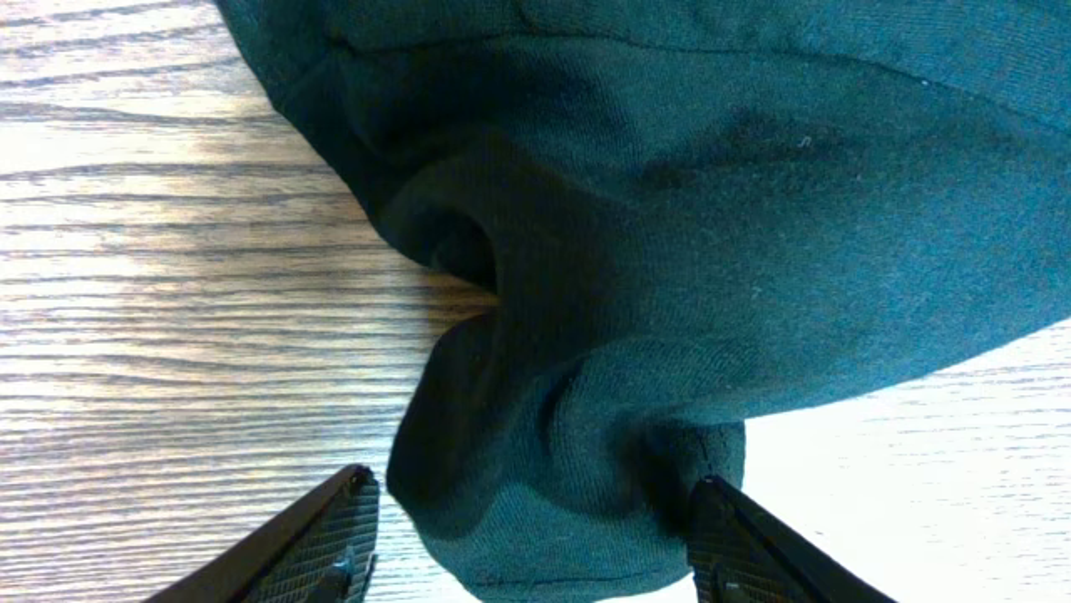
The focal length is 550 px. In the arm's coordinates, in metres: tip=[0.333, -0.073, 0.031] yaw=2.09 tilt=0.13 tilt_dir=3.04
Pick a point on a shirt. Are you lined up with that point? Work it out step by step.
Shirt: at (553, 486)
Spot straight below the gripper: (529, 489)
Offset right in the image ≈ 0.004 m
Offset up in the image ≈ 0.000 m
Image right, in the arm's axes = (cos(yaw), sin(yaw)) = (cos(2.09), sin(2.09)) = (-0.496, 0.868)
Image up, in the arm's axes = (-sin(yaw), cos(yaw)) = (-0.868, -0.496)
Move = offset right × image right + offset up × image up = 0.004 × (-0.496, 0.868) + 0.000 × (-0.868, -0.496) = (-0.002, 0.003) m
Target = tip + move = (0.333, -0.073) + (-0.002, 0.003) = (0.331, -0.070) m
Length of the move = √((-0.002)² + 0.003²) = 0.004 m
Lined up (within 0.02 m)? 0.004 < 0.02, so yes
